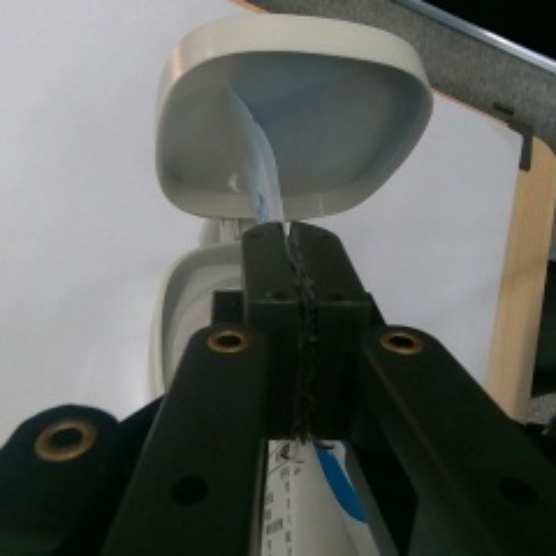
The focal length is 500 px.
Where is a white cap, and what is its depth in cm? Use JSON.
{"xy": [295, 116], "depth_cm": 13.9}
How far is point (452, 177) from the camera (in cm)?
34.9
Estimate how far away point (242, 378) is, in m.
0.070
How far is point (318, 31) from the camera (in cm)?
11.4
